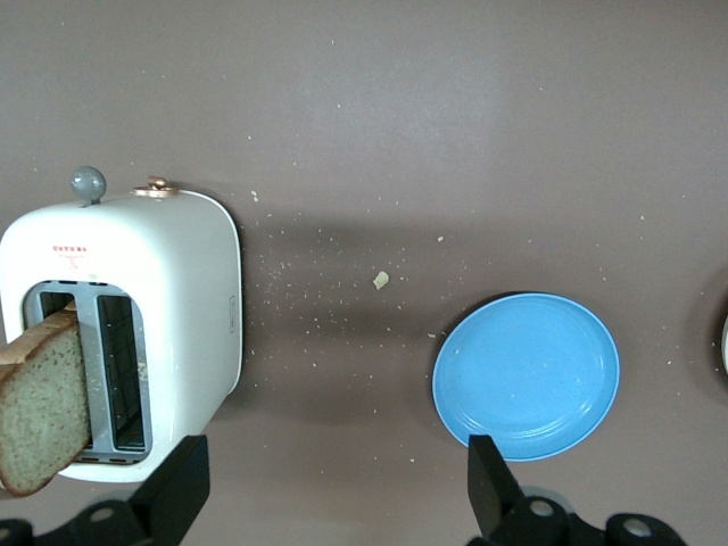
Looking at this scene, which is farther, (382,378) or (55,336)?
(382,378)

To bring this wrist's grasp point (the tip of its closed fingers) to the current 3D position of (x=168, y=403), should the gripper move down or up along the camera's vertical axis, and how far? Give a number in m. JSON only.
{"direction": "down", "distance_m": 0.033}

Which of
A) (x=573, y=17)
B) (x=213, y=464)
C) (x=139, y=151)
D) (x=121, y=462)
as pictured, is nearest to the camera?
(x=121, y=462)

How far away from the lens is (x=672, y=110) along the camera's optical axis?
0.417 metres

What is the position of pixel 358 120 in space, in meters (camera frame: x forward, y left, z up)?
(0.427, 0.009, 0.153)

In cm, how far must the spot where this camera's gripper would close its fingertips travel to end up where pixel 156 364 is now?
21.3

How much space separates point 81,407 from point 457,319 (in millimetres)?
352

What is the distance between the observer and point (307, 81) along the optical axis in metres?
0.419

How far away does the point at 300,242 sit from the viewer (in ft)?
1.506

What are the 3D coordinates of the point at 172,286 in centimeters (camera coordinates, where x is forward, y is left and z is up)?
(31.8, 14.1, -0.6)

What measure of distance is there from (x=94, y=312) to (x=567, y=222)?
42.9cm

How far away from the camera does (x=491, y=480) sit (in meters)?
0.118

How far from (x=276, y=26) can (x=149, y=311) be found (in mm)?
283

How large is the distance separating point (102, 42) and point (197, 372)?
1.067 ft

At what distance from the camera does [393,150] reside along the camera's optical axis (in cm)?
43.3

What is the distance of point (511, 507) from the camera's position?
0.109 m

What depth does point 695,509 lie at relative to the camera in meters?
0.533

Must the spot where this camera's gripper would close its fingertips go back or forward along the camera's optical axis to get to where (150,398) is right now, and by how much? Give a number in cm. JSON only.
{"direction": "forward", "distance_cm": 16.3}

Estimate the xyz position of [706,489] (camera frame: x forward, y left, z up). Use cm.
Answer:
(52.5, -40.7, -25.4)

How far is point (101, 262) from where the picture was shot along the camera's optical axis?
0.302 metres

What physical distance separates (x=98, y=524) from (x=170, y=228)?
264 mm

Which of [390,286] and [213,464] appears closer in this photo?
[390,286]

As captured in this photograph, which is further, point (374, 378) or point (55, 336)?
point (374, 378)

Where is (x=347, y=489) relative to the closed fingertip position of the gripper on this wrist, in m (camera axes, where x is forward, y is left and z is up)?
(0.373, 0.015, -0.197)

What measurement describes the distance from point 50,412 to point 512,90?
0.462 m

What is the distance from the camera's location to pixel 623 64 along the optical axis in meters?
0.408

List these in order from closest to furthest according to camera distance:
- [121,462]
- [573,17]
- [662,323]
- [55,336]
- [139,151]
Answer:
[55,336] → [121,462] → [573,17] → [139,151] → [662,323]
